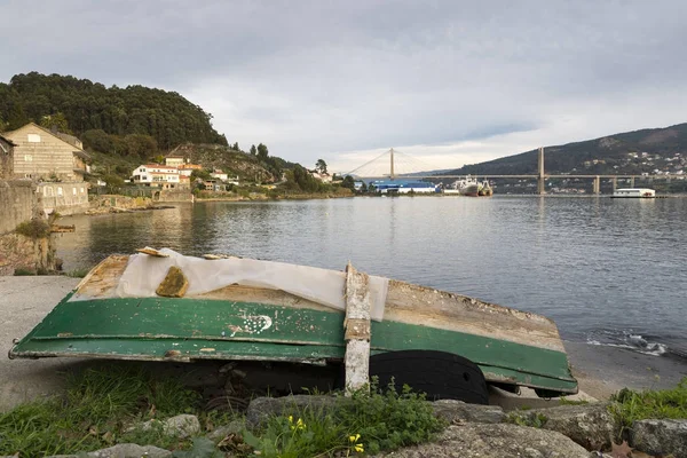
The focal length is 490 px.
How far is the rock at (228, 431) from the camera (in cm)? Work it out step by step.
Edge pixels: (208, 438), (245, 422)
Real span ≈ 29.4 cm
Apparent span = √((245 - 208)² + (438 - 422)²) = 40 px
Depth = focal length · real span / apparent span = 490 · 29.4 / 40 = 360.1 cm
